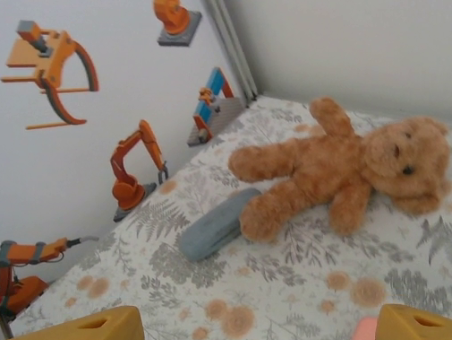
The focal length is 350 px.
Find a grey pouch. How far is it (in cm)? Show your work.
Location: (217, 224)
Edges: (211, 209), (233, 239)
Size in the image = √((233 − 211)² + (239 − 209)²) = 37 px
True size ≈ 6.2 cm
Distance = focal length × true size / size in the image = 350 × 6.2 / 37 = 58.6 cm
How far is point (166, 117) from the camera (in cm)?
80.6
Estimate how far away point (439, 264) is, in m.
0.43
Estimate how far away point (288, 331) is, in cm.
43.8
